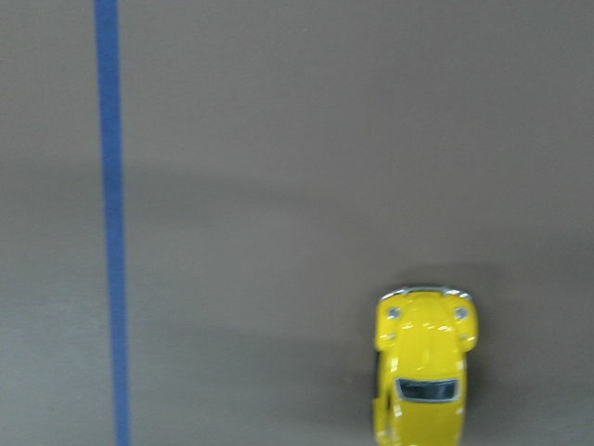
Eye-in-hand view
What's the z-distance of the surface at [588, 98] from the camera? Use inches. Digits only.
7.0
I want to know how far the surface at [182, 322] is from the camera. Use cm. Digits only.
24.7
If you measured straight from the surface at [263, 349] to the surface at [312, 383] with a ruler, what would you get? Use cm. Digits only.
3.8
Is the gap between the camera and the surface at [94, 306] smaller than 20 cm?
No
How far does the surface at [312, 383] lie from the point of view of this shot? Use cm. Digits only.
26.0
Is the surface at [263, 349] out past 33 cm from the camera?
No
